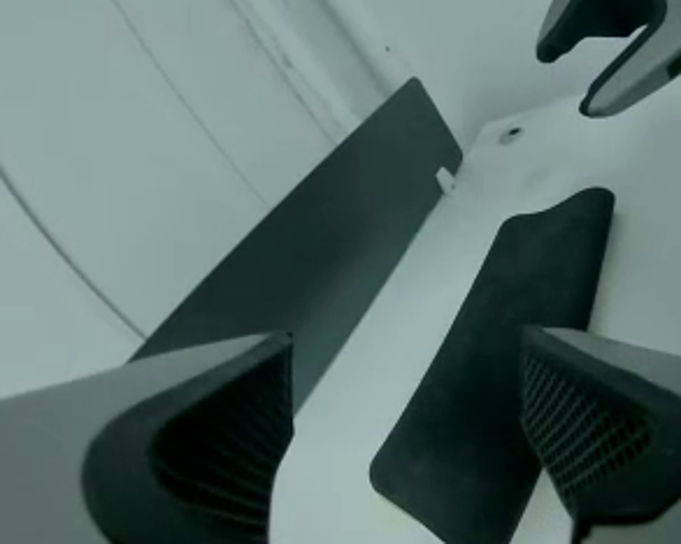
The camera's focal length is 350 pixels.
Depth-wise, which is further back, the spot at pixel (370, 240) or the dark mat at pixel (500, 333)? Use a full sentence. Between the spot at pixel (370, 240) and the dark mat at pixel (500, 333), the more distant from the lens is the spot at pixel (370, 240).
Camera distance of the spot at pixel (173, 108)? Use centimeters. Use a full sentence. The range from the camera to the spot at pixel (173, 108) is 61.5 centimeters.
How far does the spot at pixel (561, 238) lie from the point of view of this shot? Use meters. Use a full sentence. Measured from the camera, the spot at pixel (561, 238) is 0.370 meters away.
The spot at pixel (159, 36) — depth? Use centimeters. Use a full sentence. Seen from the camera, the spot at pixel (159, 36) lies at a depth of 57.9 centimeters.
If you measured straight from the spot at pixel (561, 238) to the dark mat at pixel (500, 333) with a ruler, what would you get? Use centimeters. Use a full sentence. A string stretched from the spot at pixel (561, 238) to the dark mat at pixel (500, 333) would measure 13.7 centimeters.
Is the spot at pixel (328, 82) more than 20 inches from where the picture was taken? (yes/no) yes
